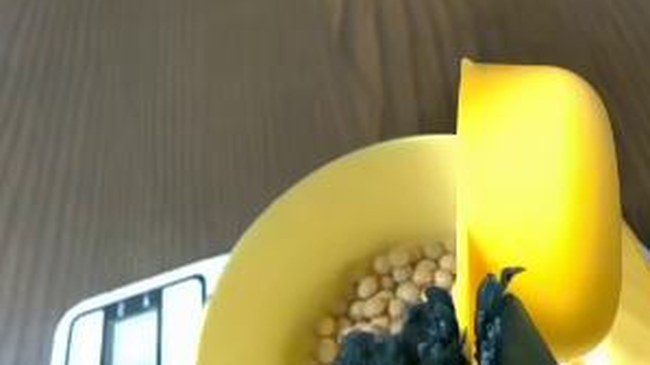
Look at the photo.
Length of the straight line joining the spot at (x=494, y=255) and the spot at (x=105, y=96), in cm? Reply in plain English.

Close to 29.6 centimeters.

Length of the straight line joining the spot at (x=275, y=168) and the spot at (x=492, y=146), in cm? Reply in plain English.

Close to 20.4 centimeters.

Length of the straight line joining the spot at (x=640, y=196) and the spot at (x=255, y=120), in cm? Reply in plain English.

Close to 17.7 centimeters.

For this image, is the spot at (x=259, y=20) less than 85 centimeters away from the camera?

Yep.

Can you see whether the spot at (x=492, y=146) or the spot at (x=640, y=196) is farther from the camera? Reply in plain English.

the spot at (x=640, y=196)

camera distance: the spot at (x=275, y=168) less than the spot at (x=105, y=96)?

Yep.

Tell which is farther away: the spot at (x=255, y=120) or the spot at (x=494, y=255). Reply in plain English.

The spot at (x=255, y=120) lies farther out.

